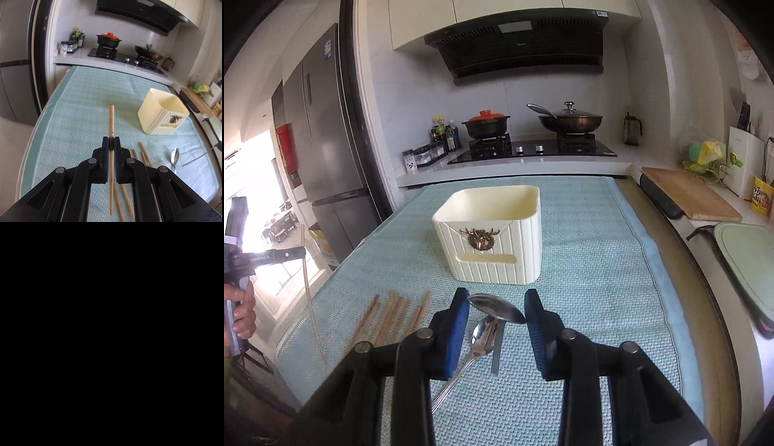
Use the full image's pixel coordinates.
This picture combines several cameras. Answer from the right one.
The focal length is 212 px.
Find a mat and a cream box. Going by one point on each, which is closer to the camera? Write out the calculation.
Mat: at (585, 274), depth ≈ 33.5 cm
Cream box: at (495, 240), depth ≈ 29.5 cm
Comparison: 29.5 < 33.5
Closer to the camera: cream box
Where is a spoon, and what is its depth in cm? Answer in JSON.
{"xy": [499, 311], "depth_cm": 13.4}
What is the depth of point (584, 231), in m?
0.437
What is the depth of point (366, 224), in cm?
106.1
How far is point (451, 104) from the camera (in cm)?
115.0
